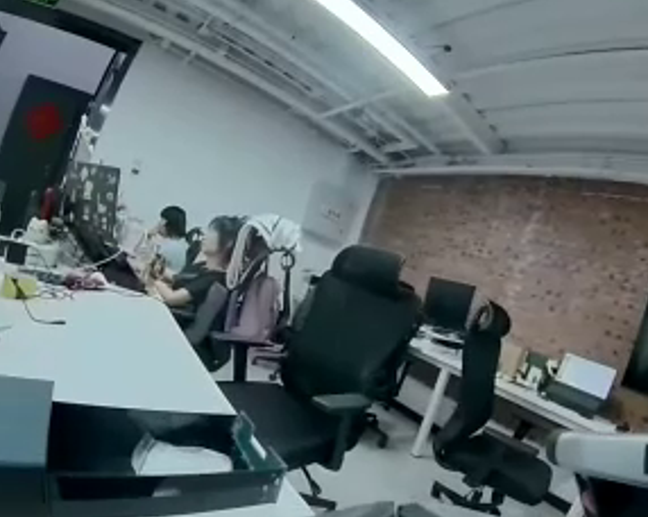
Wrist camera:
Is it the case that pixel (626, 295) is closer to the camera than pixel (96, 273)? -> No
What's the distance from my viewpoint to pixel (302, 98)? Use metres. -> 3.77 meters
Under 1 meter from the camera, pixel (549, 153)? -> No
From where this photo was taken, how far away is pixel (633, 465)? Use metres. -> 0.12 meters
